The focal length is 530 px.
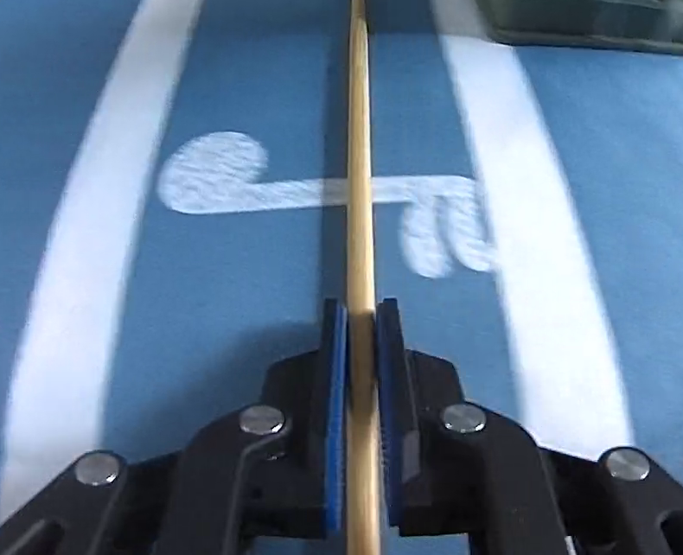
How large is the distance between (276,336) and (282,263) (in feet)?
0.071

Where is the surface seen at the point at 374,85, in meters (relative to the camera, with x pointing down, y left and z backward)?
(-0.068, -0.012, -0.179)

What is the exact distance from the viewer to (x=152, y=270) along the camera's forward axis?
14.2cm

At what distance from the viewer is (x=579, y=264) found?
0.143m

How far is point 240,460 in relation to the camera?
2.83 inches

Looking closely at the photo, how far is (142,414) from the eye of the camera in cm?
12.2

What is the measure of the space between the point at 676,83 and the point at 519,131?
92 millimetres

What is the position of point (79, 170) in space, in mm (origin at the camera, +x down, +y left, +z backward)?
(-33, 88, -159)

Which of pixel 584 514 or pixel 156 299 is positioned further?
pixel 156 299

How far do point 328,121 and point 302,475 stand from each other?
0.126 meters

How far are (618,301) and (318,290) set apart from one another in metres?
0.085

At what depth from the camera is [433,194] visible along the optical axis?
0.509ft

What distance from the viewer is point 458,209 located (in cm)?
15.3

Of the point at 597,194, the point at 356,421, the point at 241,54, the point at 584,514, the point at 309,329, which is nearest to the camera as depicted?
the point at 584,514

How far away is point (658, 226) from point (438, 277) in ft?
0.254

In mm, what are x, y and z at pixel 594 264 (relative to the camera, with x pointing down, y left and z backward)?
(-2, -74, -143)

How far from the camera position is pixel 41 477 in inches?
4.42

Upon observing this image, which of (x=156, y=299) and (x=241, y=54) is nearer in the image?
(x=156, y=299)

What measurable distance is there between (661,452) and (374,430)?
0.076m

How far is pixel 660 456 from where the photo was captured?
4.51 inches

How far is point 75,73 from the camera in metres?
0.183

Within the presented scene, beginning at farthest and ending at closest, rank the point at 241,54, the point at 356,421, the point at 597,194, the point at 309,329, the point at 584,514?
the point at 241,54 → the point at 597,194 → the point at 309,329 → the point at 356,421 → the point at 584,514

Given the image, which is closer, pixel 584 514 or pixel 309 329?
pixel 584 514
